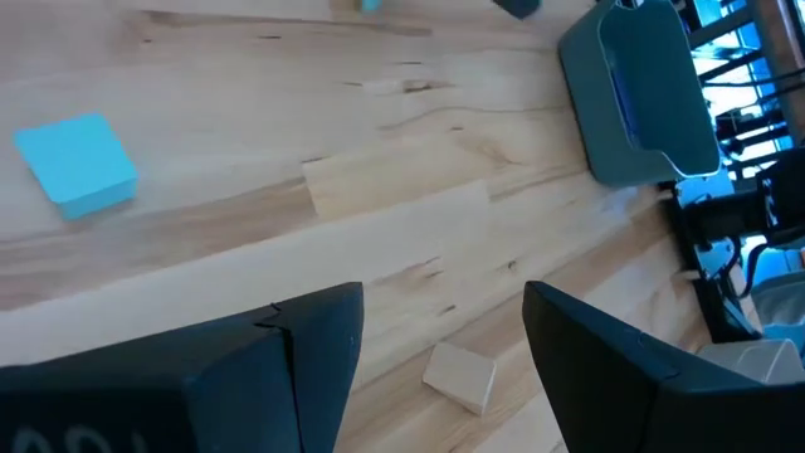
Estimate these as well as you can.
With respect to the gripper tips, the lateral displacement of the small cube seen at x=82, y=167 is 13 cm to the left.
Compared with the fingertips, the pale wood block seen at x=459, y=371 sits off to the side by 2 cm to the right.
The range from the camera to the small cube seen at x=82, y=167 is 15 cm.
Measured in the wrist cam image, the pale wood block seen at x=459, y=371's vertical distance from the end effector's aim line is 12 cm down.
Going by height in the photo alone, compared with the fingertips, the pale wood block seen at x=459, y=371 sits lower.
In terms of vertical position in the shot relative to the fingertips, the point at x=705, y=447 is further down.
